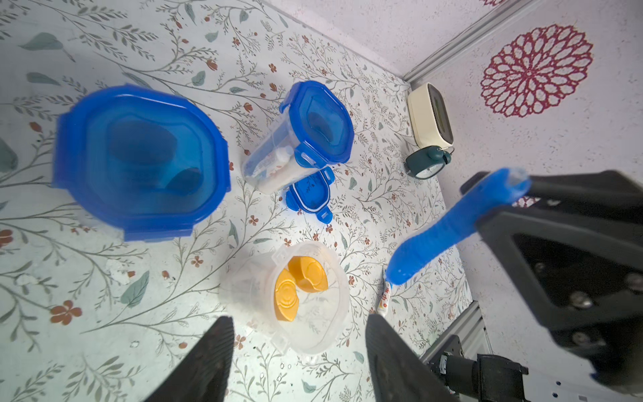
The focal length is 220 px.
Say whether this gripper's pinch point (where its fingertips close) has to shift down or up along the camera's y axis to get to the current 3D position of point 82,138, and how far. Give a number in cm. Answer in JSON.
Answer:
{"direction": "up", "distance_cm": 8.0}

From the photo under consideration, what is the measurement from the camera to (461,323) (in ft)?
1.91

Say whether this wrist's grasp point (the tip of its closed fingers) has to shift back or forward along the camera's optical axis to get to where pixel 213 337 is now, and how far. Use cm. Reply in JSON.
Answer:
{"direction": "back", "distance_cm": 1.7}

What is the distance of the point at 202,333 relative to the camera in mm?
245

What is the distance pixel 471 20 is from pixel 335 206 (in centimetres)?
69.5

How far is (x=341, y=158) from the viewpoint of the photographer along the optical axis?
0.23m

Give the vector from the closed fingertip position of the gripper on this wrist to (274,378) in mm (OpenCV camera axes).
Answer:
(-39, 157, 183)

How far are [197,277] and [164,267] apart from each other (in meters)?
0.03

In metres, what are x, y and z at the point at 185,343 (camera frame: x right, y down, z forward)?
(-0.125, 0.141, 0.234)

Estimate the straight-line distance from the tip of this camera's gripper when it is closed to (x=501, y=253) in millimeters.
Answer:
91

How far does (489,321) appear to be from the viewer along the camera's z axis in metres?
0.68

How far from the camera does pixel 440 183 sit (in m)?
0.79

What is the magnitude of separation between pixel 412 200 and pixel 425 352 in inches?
12.54

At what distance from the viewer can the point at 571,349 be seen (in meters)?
0.10

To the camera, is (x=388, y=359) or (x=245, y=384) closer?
(x=388, y=359)

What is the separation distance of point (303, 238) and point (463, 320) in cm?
54.5

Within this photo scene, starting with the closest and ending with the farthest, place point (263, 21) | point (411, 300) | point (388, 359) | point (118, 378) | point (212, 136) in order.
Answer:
point (388, 359) → point (212, 136) → point (118, 378) → point (263, 21) → point (411, 300)

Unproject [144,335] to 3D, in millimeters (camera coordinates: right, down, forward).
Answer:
(-156, 124, 217)

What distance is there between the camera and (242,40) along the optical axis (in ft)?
1.23

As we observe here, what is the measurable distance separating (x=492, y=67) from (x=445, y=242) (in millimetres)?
840

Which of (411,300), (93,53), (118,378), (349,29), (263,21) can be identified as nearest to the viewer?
(118,378)

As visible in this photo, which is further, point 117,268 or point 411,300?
point 411,300

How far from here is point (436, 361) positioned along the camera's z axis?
0.47 metres

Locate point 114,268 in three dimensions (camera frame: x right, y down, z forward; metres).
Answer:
(-0.184, 0.063, 0.216)

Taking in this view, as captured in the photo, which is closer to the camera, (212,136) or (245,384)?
(212,136)

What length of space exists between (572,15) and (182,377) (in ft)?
3.13

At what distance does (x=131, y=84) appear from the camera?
26.2cm
